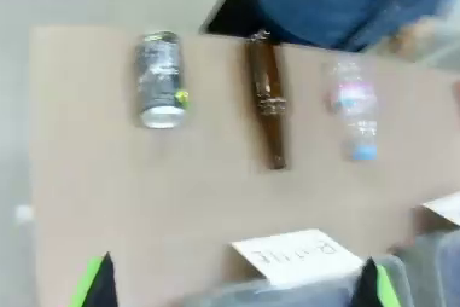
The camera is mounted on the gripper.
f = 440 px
To narrow the gap between the small plastic bottle seen at (353, 105) and the brown bottle seen at (268, 100) by nudging only the brown bottle seen at (268, 100), which side of the brown bottle seen at (268, 100) do you touch, left or right, in the camera's view?
left
Which way, right or left, should the robot turn its wrist to bring the small plastic bottle seen at (353, 105) to the middle of the picture?
right
